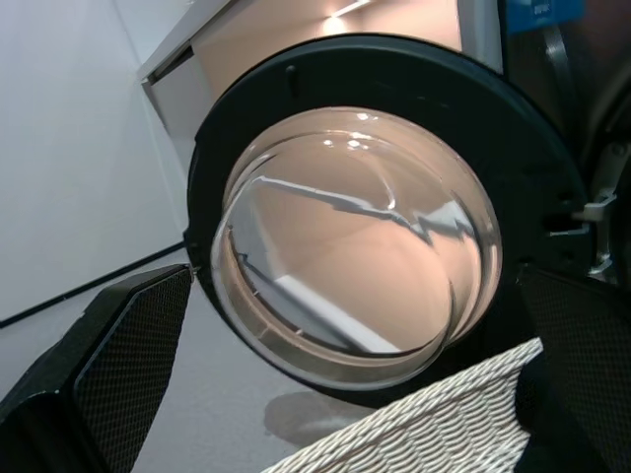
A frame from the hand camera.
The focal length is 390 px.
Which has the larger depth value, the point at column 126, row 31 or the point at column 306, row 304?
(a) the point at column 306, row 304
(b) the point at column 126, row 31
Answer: b
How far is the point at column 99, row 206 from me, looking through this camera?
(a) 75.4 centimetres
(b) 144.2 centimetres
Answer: b
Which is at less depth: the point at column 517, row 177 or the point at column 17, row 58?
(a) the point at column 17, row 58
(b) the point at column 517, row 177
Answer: b
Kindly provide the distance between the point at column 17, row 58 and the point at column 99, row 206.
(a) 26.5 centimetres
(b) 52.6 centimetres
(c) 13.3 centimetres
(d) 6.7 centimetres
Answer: b
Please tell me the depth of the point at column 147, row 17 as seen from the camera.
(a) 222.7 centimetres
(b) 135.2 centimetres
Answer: b
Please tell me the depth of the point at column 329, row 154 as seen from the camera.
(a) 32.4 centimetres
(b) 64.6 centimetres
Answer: a
